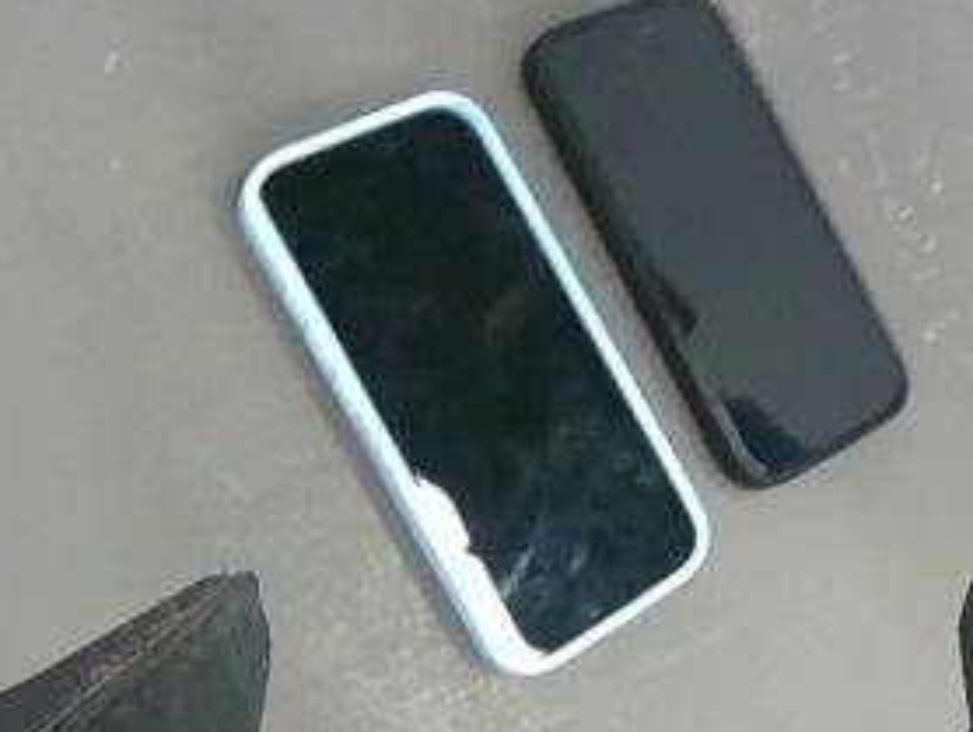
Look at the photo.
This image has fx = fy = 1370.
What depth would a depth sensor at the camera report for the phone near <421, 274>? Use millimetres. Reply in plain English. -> It's 361 mm away.
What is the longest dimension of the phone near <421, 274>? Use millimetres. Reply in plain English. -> Probably 151 mm.
